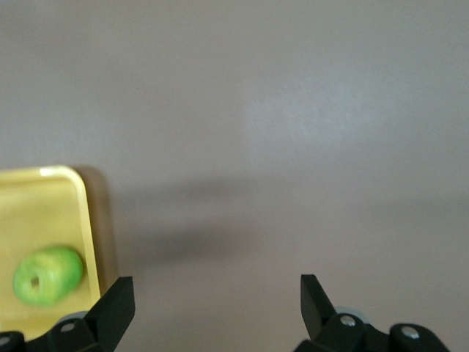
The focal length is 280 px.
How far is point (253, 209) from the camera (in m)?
0.415
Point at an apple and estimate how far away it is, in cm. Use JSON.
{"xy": [49, 273], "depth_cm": 38.3}
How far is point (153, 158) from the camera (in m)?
0.421
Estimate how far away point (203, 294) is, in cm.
43.6
